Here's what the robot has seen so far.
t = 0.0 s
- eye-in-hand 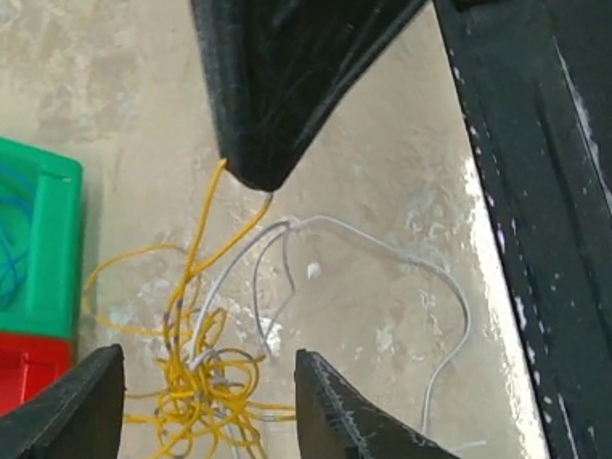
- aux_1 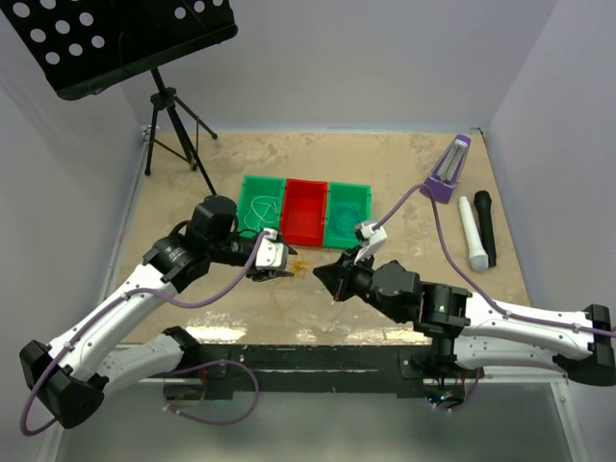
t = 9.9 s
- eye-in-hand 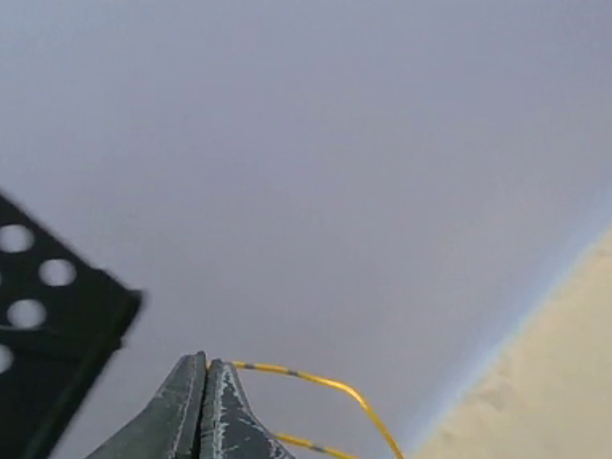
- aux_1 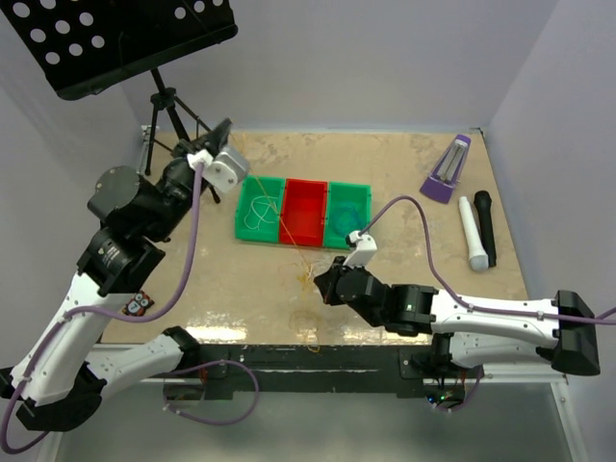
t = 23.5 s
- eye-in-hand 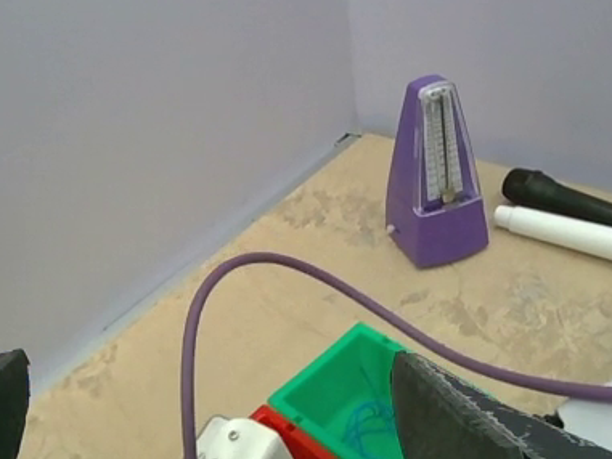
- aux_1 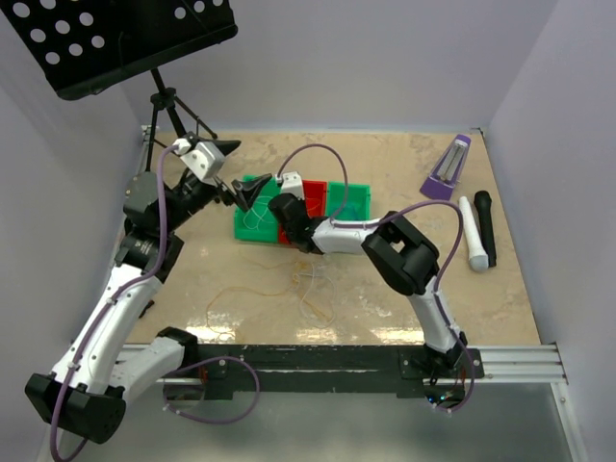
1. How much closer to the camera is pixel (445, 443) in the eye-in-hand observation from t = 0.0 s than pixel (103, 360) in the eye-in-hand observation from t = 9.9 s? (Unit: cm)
12.9 cm
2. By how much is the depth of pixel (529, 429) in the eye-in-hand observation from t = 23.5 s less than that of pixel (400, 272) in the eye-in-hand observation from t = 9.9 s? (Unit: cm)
67.7 cm
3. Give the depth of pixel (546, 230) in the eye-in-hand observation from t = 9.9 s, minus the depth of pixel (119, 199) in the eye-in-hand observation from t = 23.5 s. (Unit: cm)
12.9 cm
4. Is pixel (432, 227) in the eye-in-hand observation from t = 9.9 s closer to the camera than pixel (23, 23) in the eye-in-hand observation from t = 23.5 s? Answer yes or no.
no
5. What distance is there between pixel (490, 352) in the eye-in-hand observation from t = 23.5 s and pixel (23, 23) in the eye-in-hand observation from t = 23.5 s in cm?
approx. 55.3 cm
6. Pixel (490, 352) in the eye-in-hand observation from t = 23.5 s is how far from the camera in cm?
approx. 63.7 cm
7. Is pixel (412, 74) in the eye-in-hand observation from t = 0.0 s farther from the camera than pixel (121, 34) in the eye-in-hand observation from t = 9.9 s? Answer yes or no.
no
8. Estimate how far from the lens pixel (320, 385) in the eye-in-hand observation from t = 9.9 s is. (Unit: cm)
approx. 76.9 cm
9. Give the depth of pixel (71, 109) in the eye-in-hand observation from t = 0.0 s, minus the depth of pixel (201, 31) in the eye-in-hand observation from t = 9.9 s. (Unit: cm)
-18.1 cm
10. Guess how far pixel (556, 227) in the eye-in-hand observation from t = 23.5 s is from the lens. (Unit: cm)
approx. 73.8 cm
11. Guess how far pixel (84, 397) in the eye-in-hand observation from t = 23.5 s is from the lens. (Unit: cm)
approx. 64.7 cm
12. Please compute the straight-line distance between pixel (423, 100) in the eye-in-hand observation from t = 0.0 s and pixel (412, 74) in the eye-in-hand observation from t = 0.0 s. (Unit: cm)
approx. 2.1 cm
